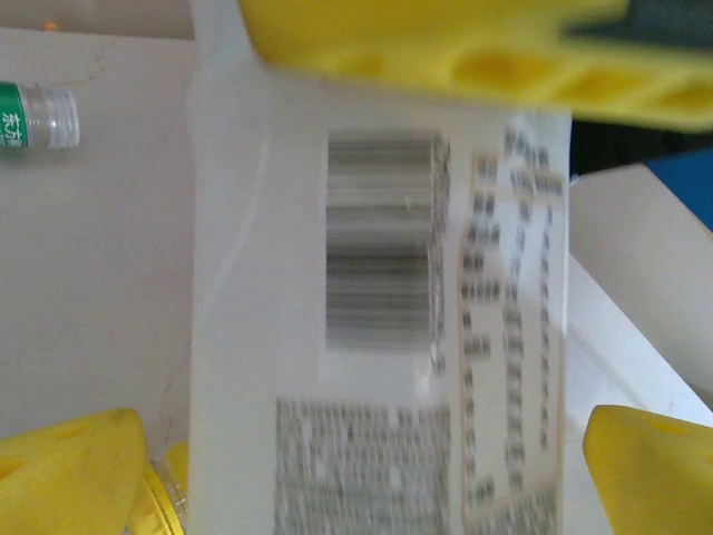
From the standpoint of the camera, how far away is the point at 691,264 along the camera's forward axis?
0.582 meters

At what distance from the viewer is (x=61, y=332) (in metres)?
0.250

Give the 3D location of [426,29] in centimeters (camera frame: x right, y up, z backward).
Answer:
(0.7, 2.4, -4.5)

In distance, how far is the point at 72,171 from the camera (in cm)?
31.2

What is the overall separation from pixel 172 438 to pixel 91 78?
0.311 m

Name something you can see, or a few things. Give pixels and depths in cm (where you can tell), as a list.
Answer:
- white bottle (379, 280)
- green-capped bottle (33, 117): 27.5 cm

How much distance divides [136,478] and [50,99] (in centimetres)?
28.9

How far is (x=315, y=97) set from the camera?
6.5 centimetres

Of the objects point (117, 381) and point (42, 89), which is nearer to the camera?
point (117, 381)

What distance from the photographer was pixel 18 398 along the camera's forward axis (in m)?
0.223

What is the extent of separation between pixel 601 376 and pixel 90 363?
1.594 feet

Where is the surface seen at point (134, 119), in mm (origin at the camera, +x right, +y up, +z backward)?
(-188, 124, -367)

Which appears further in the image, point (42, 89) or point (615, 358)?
point (615, 358)

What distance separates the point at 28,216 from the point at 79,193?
1.44 inches

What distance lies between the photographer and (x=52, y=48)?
0.369m

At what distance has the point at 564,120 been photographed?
7.2cm

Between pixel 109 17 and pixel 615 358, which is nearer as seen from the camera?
pixel 109 17

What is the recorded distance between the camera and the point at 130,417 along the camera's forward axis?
0.295 ft
